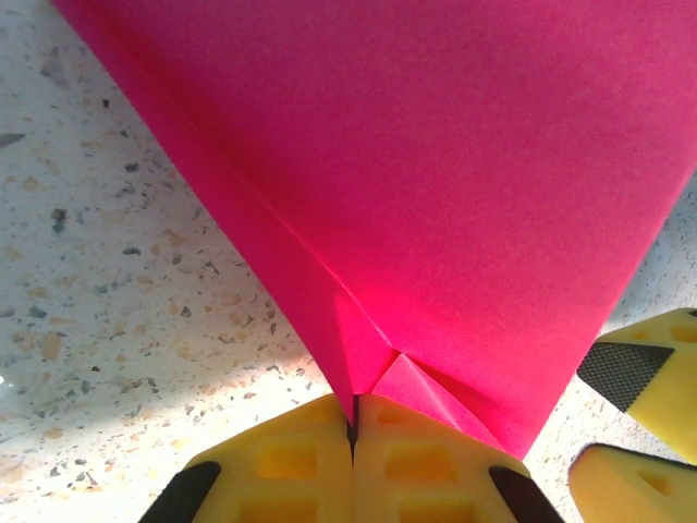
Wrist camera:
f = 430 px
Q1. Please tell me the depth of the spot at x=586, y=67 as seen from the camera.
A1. approximately 4.3 inches

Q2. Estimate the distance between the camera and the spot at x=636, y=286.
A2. approximately 7.2 inches

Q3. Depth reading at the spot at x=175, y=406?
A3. approximately 3.8 inches

